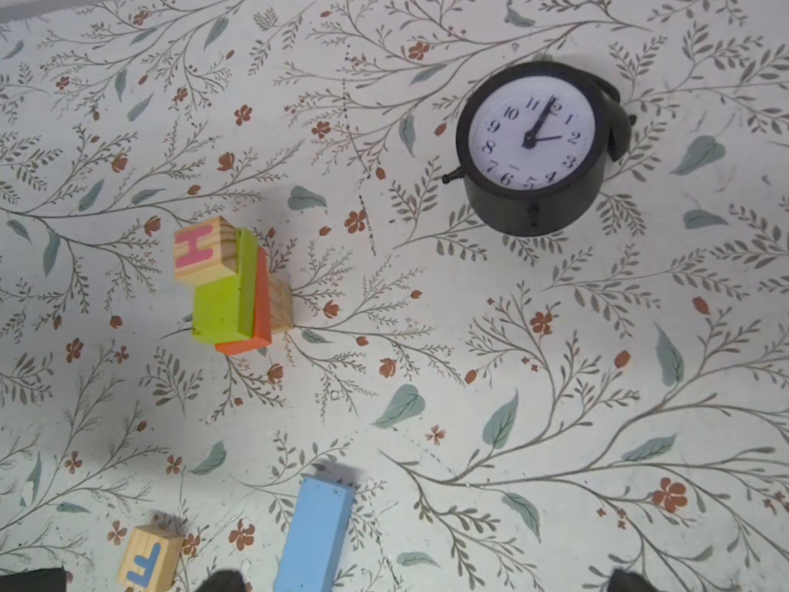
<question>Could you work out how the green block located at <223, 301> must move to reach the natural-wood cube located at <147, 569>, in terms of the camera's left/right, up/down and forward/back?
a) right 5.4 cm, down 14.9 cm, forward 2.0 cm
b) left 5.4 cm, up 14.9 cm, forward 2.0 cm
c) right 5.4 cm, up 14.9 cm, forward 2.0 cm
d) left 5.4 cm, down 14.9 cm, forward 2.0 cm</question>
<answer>d</answer>
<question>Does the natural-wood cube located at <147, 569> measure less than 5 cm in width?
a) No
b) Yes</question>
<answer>b</answer>
